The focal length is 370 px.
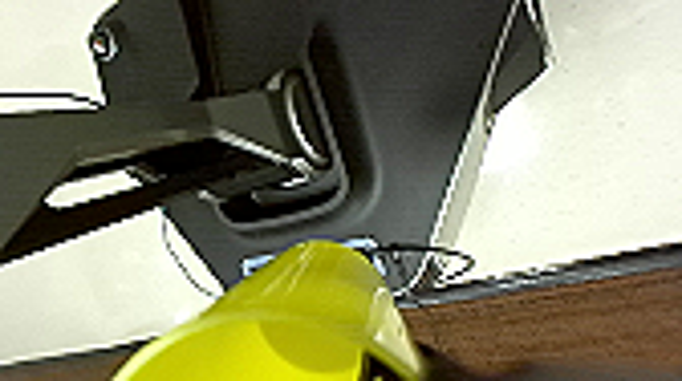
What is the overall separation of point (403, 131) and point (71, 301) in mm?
1483

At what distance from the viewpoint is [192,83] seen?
550mm

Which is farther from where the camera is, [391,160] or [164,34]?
[164,34]

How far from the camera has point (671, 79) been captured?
0.567m

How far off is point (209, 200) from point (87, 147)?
325 millimetres

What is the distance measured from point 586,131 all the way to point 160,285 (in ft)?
3.747

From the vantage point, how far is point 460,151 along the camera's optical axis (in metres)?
0.403

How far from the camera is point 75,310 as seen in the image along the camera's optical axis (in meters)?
1.343

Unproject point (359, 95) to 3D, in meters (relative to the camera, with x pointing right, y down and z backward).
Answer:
(0.023, -0.115, -0.438)

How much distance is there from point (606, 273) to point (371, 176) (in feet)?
1.748

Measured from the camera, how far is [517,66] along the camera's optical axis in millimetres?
419

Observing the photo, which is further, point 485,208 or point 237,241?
point 485,208

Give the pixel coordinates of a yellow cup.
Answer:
(294, 326)

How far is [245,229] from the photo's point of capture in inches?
20.00

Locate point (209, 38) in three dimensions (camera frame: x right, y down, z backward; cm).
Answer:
(-20.4, -23.8, -56.9)

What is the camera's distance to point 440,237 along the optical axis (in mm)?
440

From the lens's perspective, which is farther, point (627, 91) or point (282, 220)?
point (627, 91)

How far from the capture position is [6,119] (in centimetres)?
20.0
